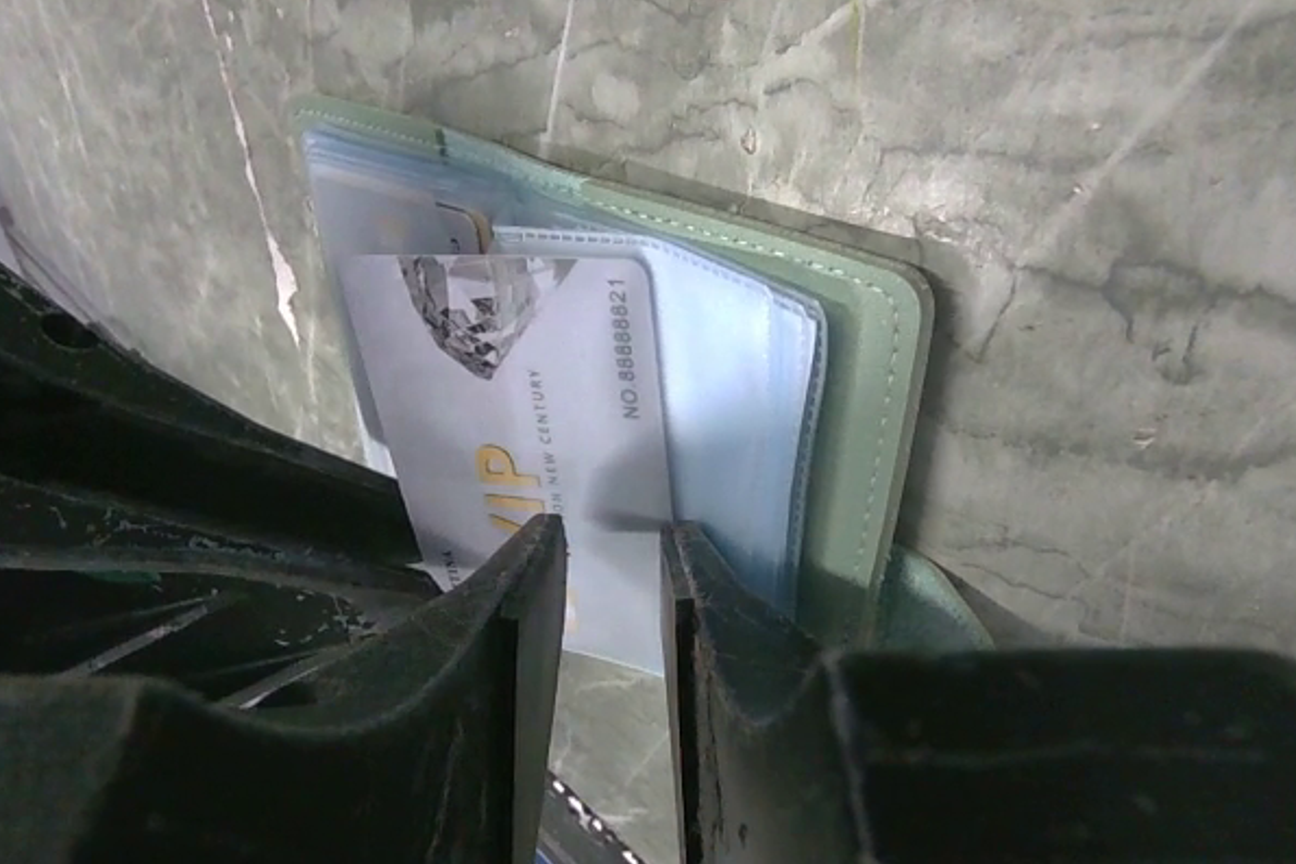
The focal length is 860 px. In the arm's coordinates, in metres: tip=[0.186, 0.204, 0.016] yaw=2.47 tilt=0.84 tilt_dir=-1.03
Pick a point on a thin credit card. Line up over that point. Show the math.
Thin credit card: pixel (512, 366)
Going straight down, the gripper lands at: (635, 520)
Error right in the picture ≈ -0.022 m
Error up in the picture ≈ 0.025 m
Picture right, in the arm's axes = (cos(yaw), sin(yaw)) = (cos(2.47), sin(2.47)) = (-0.783, 0.622)
Picture up, in the arm's axes = (-sin(yaw), cos(yaw)) = (-0.622, -0.783)
Move = error right × picture right + error up × picture up = -0.022 × (-0.783, 0.622) + 0.025 × (-0.622, -0.783) = (0.002, -0.033) m
Goal = tip + move = (0.186, 0.204) + (0.002, -0.033) = (0.188, 0.171) m
Distance to move = √(0.002² + (-0.033)²) = 0.033 m
Lined up to begin with (within 0.02 m)? 0.033 ≥ 0.02, so no
